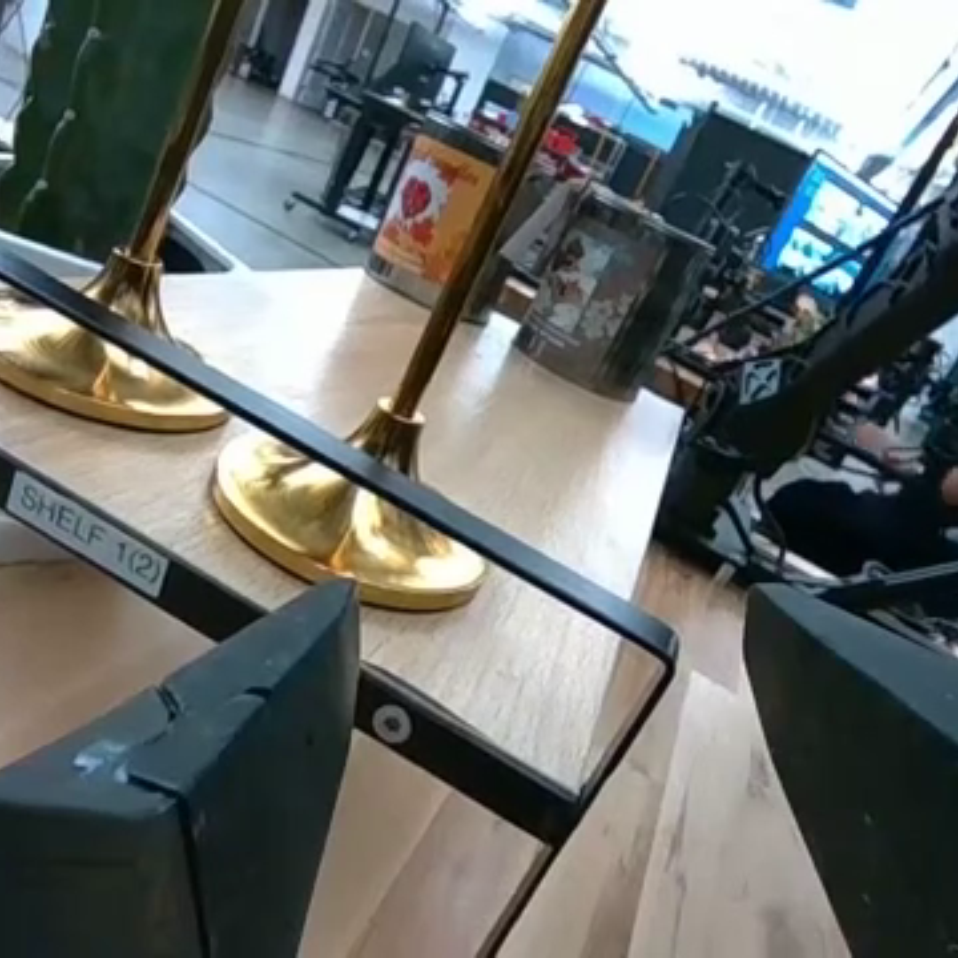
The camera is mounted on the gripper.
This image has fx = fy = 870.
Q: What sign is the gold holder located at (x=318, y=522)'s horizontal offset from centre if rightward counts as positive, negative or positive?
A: Negative.
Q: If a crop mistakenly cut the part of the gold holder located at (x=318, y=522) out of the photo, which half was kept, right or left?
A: Right.
